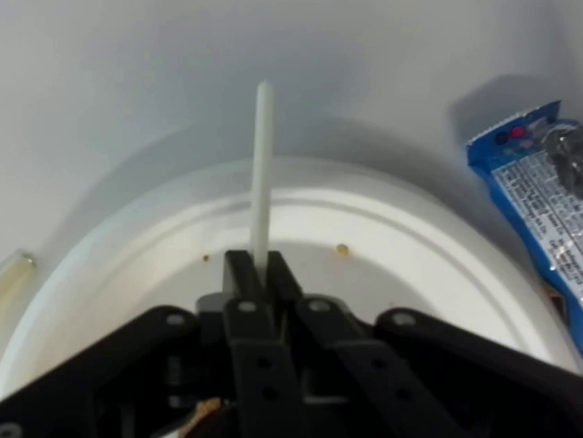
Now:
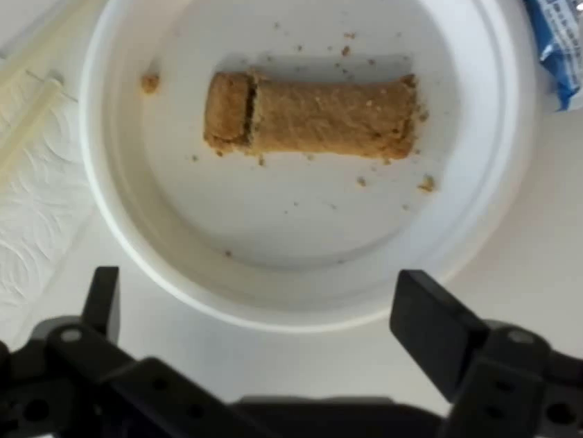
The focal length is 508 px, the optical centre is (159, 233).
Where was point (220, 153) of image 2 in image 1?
out of view
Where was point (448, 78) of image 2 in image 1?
hidden
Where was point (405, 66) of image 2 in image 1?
hidden
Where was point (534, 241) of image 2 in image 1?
out of view
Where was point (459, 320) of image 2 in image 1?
on the gripper
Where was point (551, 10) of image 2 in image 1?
out of view
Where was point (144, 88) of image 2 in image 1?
hidden
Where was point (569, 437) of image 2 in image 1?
on the gripper
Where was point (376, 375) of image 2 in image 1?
out of view
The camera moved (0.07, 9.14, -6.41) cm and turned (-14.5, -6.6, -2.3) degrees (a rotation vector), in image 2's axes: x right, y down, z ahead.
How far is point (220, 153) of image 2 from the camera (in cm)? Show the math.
Same point in image 1: out of view, so can't triangulate
Depth ≈ 27.0 cm
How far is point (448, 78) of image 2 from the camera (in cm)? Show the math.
Same point in image 1: hidden, so can't triangulate
Depth ≈ 25.7 cm
